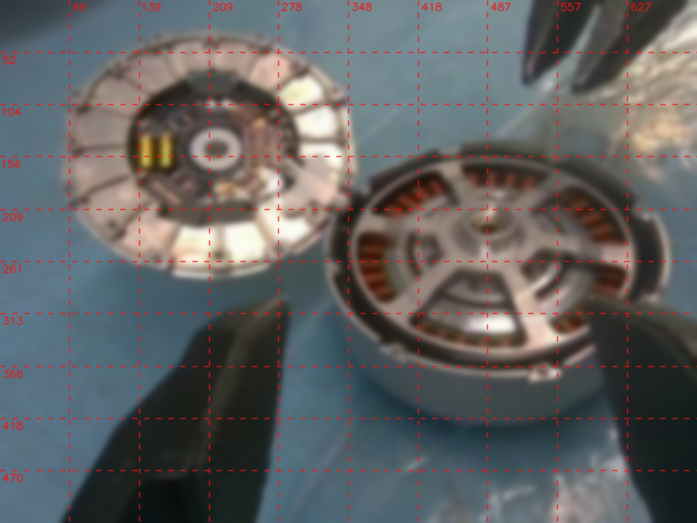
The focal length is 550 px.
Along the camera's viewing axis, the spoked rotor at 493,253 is 15.3 cm out.
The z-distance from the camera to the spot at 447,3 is 38.4 cm.
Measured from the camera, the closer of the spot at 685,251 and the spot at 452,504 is the spot at 452,504.
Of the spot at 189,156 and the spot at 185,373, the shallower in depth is the spot at 185,373.
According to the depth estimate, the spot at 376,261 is 16.2 cm from the camera.
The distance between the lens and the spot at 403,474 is 15.3 cm.
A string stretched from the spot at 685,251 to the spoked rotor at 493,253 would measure 9.4 cm.
